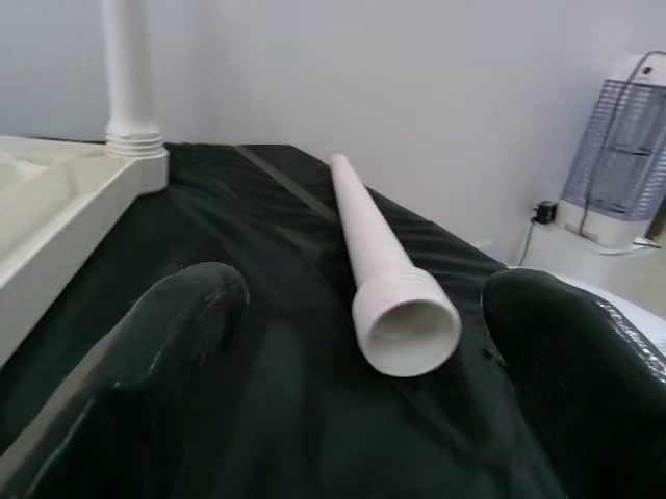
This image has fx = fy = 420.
Q: What depth would a depth sensor at the camera report for the point at (20,371)?
A) 0.106 m
B) 0.195 m
A: B
Q: From the camera, how far is the point at (590,341)?
A) 0.315 m
B) 0.067 m
C) 0.146 m
A: B
Q: dist the point at (223,215) to the point at (384,409)?
A) 0.419 m
B) 0.252 m
A: B
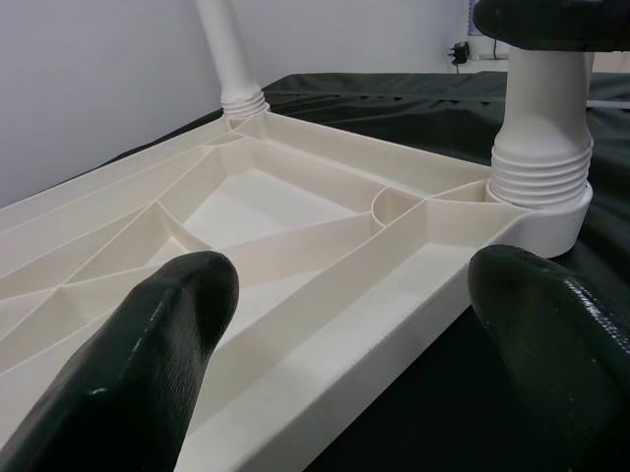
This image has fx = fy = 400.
Q: What depth would a depth sensor at the camera report for the point at (418,237)?
A) 0.230 m
B) 0.322 m
C) 0.451 m
D) 0.164 m
A: A
Q: From the camera, how far is the point at (287,328)?
A) 0.090 m
B) 0.044 m
C) 0.183 m
A: C
Q: dist the point at (588,147) to the point at (507,271)?
A) 0.272 m
B) 0.104 m
C) 0.168 m
A: C
